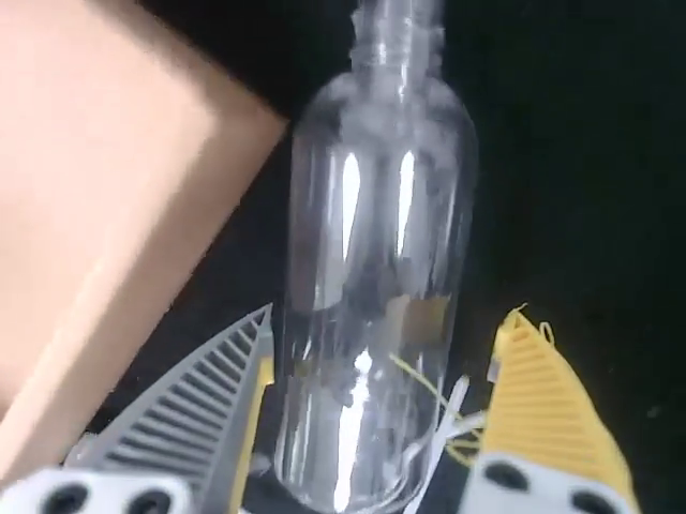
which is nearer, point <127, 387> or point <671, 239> Between point <127, 387> and point <671, 239>, the lens is nearest to point <671, 239>.
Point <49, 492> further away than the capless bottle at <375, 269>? Nope.
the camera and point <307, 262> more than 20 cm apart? Nope.
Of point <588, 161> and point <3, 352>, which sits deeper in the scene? Looking at point <588, 161> and point <3, 352>, the one further back is point <3, 352>.
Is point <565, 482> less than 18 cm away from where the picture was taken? Yep.
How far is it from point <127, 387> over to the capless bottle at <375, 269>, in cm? distance from point <127, 387> to the capless bottle at <375, 269> is roughly 13.9 cm
